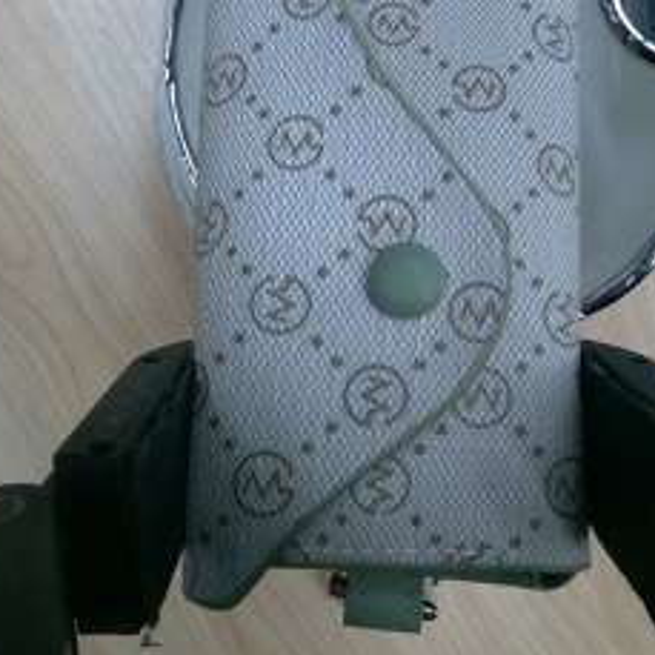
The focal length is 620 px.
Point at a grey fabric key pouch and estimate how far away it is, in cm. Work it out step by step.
Position in the image: (387, 433)
Edges: (198, 314), (576, 314)
Size in pixels = 576 - 198 = 378 px
Actual size ≈ 5.2 cm
Depth = focal length × actual size / size in pixels = 620 × 5.2 / 378 = 8.5 cm
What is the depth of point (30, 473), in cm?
20.5
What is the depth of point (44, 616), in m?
0.052
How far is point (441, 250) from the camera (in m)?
0.084
